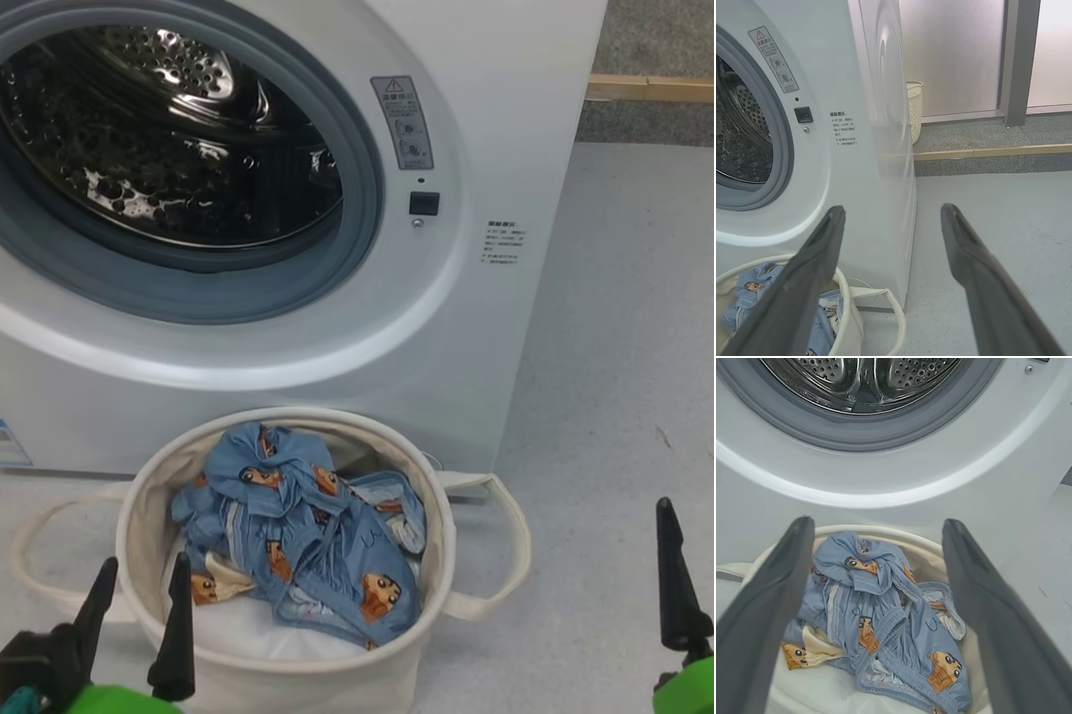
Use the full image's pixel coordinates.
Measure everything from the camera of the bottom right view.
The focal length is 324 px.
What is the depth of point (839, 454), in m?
0.422
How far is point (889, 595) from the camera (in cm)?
37.4
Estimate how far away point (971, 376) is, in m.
0.349
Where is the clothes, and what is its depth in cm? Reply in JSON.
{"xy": [877, 612], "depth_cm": 36.5}
